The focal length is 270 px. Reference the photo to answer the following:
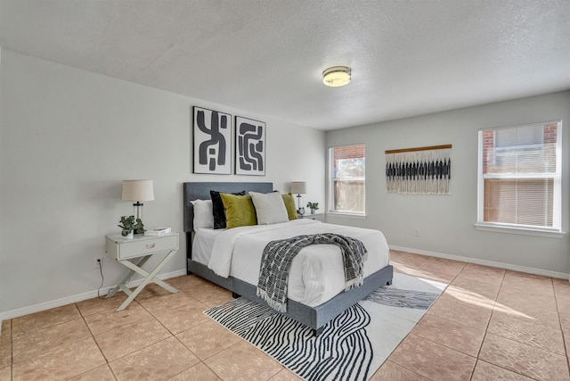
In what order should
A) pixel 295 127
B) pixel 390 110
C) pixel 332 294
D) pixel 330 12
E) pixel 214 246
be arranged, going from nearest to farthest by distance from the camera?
1. pixel 330 12
2. pixel 332 294
3. pixel 214 246
4. pixel 390 110
5. pixel 295 127

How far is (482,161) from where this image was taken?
412cm

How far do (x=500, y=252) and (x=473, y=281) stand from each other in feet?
3.26

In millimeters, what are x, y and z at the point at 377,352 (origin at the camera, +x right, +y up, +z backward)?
(672, -1176, -1977)

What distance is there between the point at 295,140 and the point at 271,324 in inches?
143

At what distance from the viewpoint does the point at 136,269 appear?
2744 millimetres

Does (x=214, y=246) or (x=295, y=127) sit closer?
(x=214, y=246)

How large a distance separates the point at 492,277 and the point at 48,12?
521cm

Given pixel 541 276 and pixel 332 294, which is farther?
pixel 541 276

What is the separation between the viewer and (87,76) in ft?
9.34

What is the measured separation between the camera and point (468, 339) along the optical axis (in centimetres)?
213

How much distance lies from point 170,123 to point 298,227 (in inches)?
83.8

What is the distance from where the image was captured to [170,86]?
3303mm

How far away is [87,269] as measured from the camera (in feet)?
9.45

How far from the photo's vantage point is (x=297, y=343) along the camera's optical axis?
2.08 m

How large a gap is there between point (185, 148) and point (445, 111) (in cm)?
406

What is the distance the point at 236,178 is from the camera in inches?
168

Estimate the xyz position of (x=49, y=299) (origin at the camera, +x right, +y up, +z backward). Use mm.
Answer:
(-2312, -1067, -2660)

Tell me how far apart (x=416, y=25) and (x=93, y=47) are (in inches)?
105

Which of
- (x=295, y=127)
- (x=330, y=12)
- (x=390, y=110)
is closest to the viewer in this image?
(x=330, y=12)

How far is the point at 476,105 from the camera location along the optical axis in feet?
13.4

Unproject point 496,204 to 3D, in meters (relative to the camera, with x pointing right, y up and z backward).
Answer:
(3.16, -0.21, -4.05)

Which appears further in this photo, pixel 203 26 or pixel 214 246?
pixel 214 246
